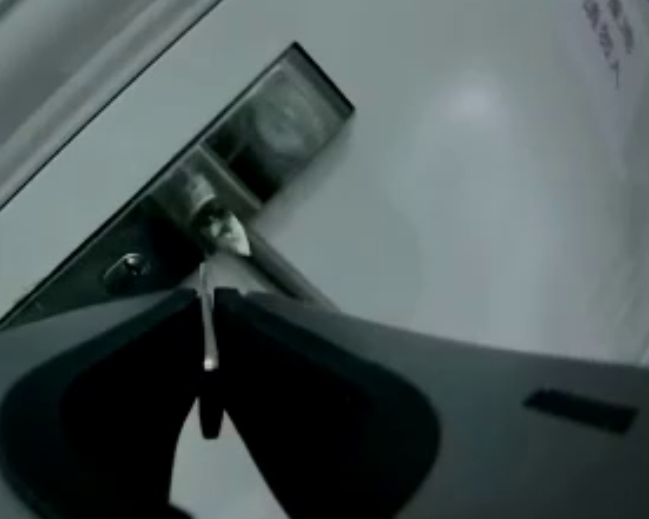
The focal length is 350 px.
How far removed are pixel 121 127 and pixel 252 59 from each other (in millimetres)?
106

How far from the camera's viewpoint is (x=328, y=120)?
0.25 m

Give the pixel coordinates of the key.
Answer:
(210, 336)

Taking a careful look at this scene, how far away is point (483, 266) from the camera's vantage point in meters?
0.37

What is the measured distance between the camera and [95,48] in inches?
6.38

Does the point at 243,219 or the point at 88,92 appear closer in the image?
the point at 88,92

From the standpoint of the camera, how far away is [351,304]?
0.32m

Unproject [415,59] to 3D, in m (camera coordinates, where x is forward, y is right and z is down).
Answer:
(0.272, 0.084, -0.156)

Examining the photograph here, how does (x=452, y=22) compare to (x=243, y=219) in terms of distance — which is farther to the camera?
(x=452, y=22)

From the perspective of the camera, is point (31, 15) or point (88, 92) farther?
point (88, 92)

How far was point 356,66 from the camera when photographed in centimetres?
25.2

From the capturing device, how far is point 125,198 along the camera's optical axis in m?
0.21

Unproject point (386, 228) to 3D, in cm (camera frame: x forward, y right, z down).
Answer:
(31.0, 5.1, -2.4)

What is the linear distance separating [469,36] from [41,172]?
1.228ft

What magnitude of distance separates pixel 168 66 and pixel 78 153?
0.09 m

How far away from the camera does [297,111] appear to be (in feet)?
0.77

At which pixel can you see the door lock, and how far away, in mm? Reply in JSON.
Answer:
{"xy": [215, 221], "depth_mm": 235}

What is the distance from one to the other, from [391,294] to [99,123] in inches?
10.79

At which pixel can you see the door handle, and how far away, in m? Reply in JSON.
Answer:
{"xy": [285, 280], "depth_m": 0.288}

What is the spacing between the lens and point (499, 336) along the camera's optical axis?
42.1 centimetres

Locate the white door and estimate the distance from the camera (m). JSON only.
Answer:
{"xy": [450, 17], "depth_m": 0.275}
